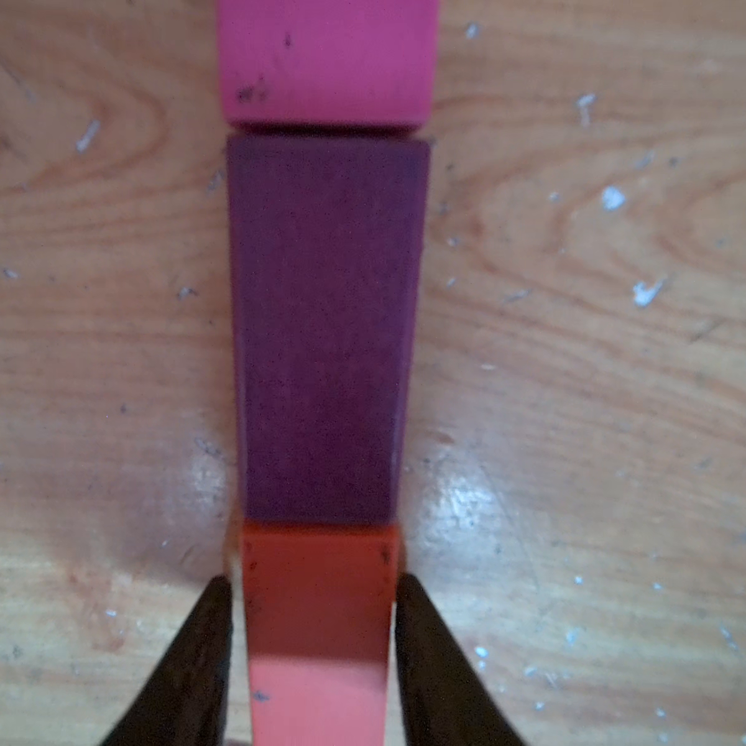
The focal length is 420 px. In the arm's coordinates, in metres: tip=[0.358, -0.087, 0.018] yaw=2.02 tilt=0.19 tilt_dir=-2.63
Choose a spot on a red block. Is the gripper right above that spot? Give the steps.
Red block: pixel (314, 620)
Where the gripper would land: (312, 596)
Offset right in the picture ≈ 0.001 m
Offset up in the picture ≈ 0.009 m (measured parallel to the ground, though from here the point appears below the landing spot)
Picture right, in the arm's axes = (cos(yaw), sin(yaw)) = (cos(2.02), sin(2.02)) = (-0.434, 0.901)
Picture up, in the arm's axes = (-sin(yaw), cos(yaw)) = (-0.901, -0.434)
Move = offset right × picture right + offset up × picture up = 0.001 × (-0.434, 0.901) + 0.009 × (-0.901, -0.434) = (-0.009, -0.003) m
Target = tip + move = (0.358, -0.087) + (-0.009, -0.003) = (0.349, -0.090) m
Distance to move = √((-0.009)² + (-0.003)²) = 0.009 m
Lined up (within 0.02 m)? 0.009 < 0.02, so yes
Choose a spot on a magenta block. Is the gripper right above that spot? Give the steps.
Magenta block: pixel (325, 58)
Where the gripper would land: (312, 596)
Offset right in the picture ≈ 0.002 m
Offset up in the picture ≈ 0.096 m
Picture right, in the arm's axes = (cos(yaw), sin(yaw)) = (cos(2.02), sin(2.02)) = (-0.434, 0.901)
Picture up, in the arm's axes = (-sin(yaw), cos(yaw)) = (-0.901, -0.434)
Move = offset right × picture right + offset up × picture up = 0.002 × (-0.434, 0.901) + 0.096 × (-0.901, -0.434) = (-0.087, -0.040) m
Target = tip + move = (0.358, -0.087) + (-0.087, -0.040) = (0.271, -0.127) m
Distance to move = √((-0.087)² + (-0.040)²) = 0.096 m
Lined up (within 0.02 m)? 0.096 ≥ 0.02, so no
